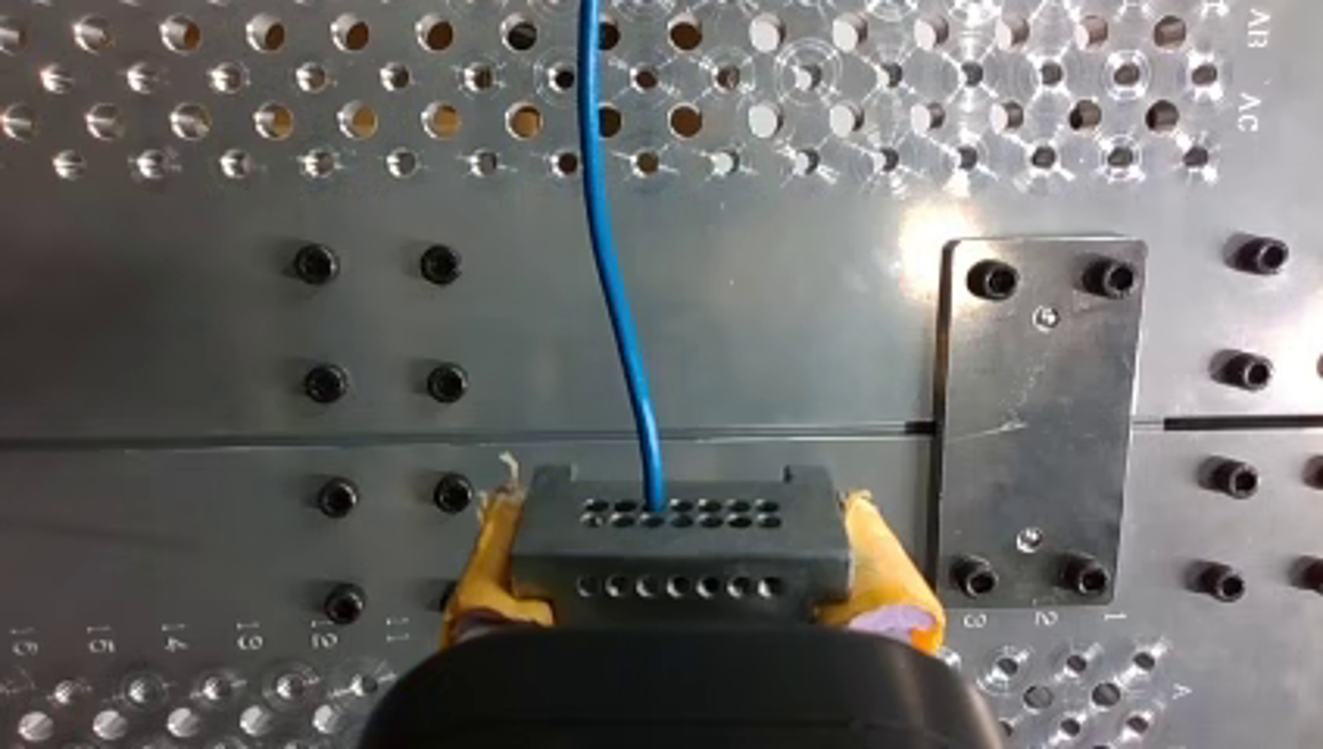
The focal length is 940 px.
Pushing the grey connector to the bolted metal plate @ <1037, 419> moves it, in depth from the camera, farther
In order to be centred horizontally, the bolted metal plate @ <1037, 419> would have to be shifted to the left.
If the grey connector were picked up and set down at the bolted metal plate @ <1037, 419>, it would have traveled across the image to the right.
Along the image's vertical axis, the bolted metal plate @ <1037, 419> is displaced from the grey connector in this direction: up.
